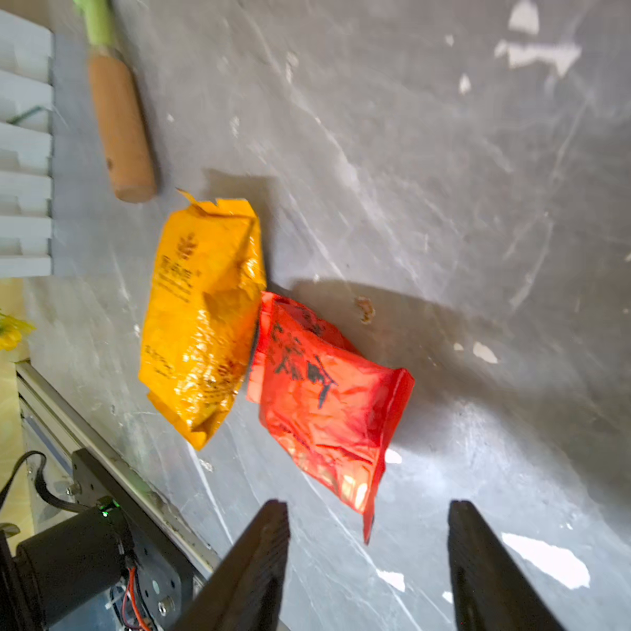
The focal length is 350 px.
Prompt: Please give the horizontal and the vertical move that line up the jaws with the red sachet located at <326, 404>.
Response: Translate 1.3 cm to the left and 0.6 cm up.

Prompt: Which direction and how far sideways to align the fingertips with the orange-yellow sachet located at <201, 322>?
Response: Maybe 7.3 cm to the left.

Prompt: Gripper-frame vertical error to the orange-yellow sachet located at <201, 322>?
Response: Estimate: 1.5 cm up.

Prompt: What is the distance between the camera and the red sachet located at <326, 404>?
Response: I'd estimate 12.5 cm.

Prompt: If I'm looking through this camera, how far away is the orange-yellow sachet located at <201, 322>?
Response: Roughly 15.8 cm from the viewpoint.

